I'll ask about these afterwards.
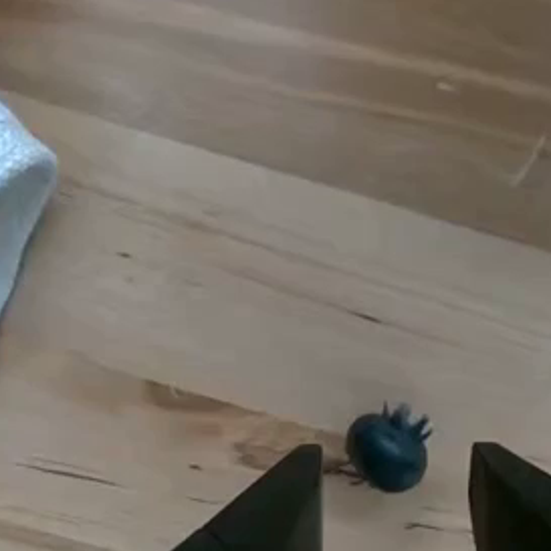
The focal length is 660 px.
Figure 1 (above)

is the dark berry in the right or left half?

Right

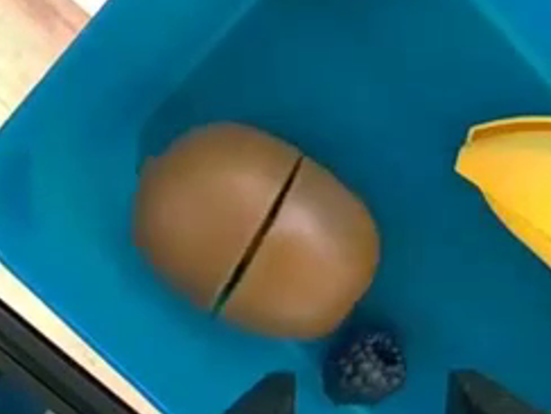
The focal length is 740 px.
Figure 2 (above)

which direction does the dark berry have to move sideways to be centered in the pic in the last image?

Left

